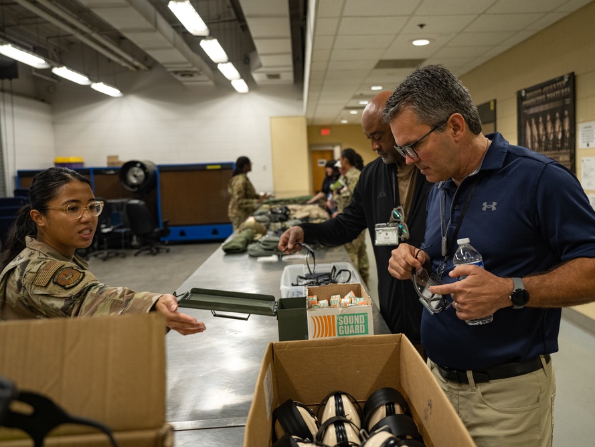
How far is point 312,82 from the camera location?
801 centimetres

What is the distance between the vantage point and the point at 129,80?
12211 millimetres

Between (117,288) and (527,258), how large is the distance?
131cm

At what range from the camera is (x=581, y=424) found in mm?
2714

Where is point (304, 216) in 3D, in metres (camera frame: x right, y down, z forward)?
(0.10, -0.10, 6.19)

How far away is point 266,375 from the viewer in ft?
3.46

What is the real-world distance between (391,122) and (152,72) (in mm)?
12160

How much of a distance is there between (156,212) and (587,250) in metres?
10.7

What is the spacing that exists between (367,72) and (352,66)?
567 millimetres

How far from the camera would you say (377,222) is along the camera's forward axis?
7.89ft

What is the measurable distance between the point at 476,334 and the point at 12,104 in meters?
12.3

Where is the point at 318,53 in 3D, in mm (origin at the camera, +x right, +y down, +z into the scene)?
(280, -2272, 5959)

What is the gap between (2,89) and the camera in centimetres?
1027

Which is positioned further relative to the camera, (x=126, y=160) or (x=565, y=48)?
(x=126, y=160)

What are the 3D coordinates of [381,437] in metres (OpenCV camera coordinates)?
(0.18, 0.45, 0.94)

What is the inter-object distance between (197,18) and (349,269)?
15.3ft

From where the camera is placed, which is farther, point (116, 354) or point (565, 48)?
point (565, 48)

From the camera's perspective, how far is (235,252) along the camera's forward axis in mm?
4314

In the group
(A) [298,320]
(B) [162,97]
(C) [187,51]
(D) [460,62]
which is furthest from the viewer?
(B) [162,97]

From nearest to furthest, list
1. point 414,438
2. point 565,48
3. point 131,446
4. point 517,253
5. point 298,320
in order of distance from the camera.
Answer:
1. point 131,446
2. point 414,438
3. point 517,253
4. point 298,320
5. point 565,48

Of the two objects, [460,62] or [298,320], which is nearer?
[298,320]

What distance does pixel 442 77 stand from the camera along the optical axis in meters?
1.33

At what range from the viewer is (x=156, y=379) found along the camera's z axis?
0.67 meters
